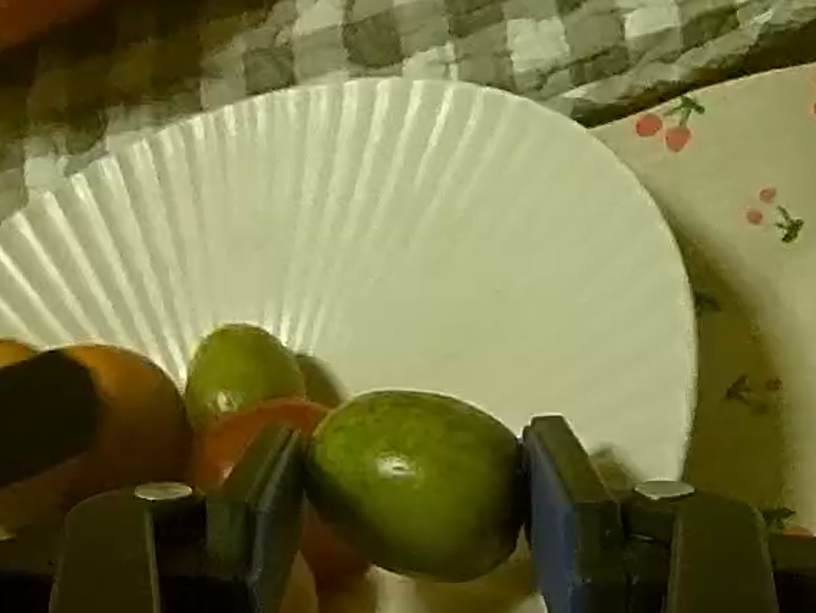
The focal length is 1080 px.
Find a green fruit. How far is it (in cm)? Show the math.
Pixel: (412, 474)
Opposite edges: (398, 572), (430, 394)
Size in pixels = √((430 - 398)² + (572 - 394)²) = 181 px
Actual size ≈ 2.2 cm
Depth = focal length · actual size / size in pixels = 1080 · 2.2 / 181 = 13.1 cm
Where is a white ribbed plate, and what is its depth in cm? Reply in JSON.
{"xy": [419, 234], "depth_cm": 24.2}
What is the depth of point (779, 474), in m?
0.19
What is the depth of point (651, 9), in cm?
27.3
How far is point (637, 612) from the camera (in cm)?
9.4
